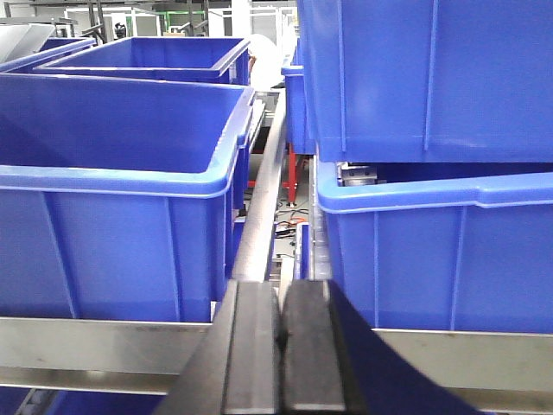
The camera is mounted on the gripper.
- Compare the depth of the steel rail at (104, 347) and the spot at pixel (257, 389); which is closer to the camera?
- The spot at pixel (257, 389).
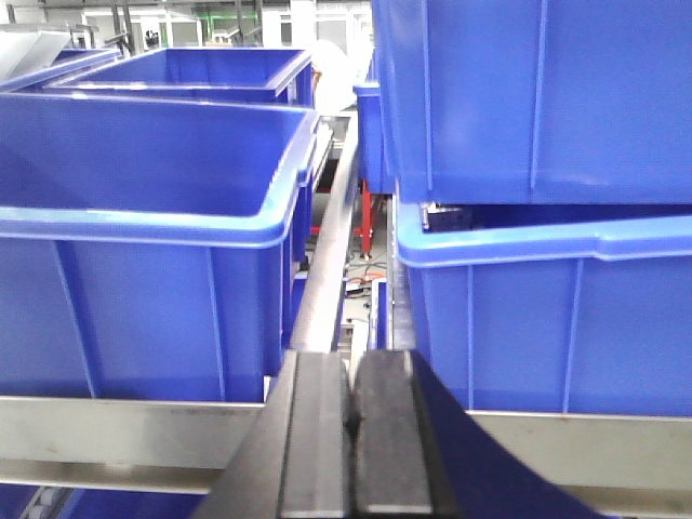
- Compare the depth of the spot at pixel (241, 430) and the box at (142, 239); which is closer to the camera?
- The box at (142, 239).
